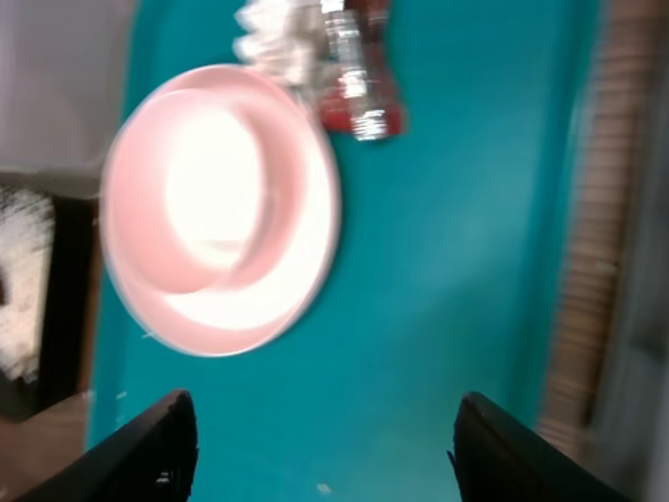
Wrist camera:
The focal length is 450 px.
(1) I need the actual distance from pixel x=147, y=306 to pixel x=326, y=359, not the on-screen one. Answer in centimeters.
Solution: 13.6 cm.
(2) I'd like the distance from the camera to pixel x=530, y=53. Answer in centimeters.
Solution: 23.0 cm.
(3) Which is closest to the camera between pixel x=147, y=306 and pixel x=350, y=286?
Solution: Pixel x=350, y=286.
